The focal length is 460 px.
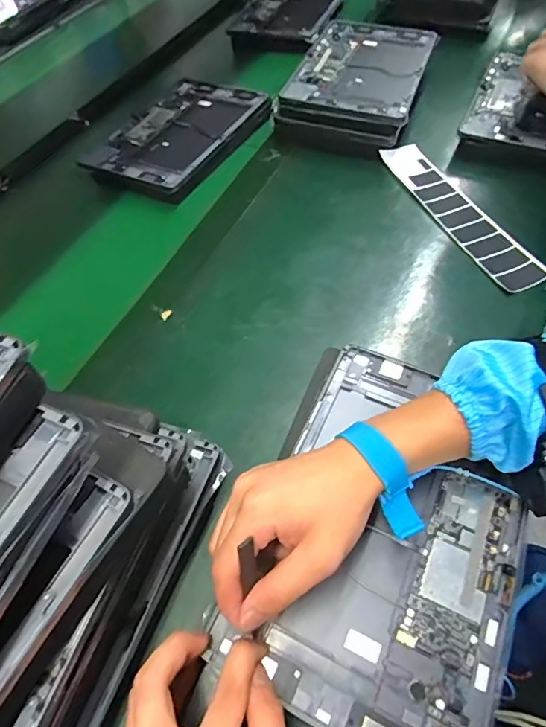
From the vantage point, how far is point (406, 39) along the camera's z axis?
2.134ft

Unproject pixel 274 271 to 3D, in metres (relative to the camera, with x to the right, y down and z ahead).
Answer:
(0.002, -0.102, 0.501)

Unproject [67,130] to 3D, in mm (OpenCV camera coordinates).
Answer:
(-312, -355, 691)

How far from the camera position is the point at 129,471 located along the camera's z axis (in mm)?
250

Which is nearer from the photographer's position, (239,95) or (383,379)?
(383,379)

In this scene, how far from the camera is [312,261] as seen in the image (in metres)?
0.509

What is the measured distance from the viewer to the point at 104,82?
122.3cm

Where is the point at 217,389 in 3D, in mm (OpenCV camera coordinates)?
(-51, 24, 423)

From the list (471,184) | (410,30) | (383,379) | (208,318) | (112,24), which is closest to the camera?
(383,379)

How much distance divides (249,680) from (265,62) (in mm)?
880

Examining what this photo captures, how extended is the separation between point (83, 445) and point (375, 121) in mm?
521

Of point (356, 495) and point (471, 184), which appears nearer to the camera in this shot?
point (356, 495)

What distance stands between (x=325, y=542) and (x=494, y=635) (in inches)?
5.04

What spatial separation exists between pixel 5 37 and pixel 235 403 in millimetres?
958

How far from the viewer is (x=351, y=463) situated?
0.279m

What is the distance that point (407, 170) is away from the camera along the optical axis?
0.570 meters

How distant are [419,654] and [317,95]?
603mm

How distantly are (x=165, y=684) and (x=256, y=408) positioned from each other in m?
0.216

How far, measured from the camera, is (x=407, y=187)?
558 millimetres

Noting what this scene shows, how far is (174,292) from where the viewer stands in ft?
1.581

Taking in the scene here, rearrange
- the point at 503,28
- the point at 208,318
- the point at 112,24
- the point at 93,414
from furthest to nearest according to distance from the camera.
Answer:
the point at 112,24, the point at 503,28, the point at 208,318, the point at 93,414

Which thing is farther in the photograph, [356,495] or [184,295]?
[184,295]

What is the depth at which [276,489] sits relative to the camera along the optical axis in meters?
0.265
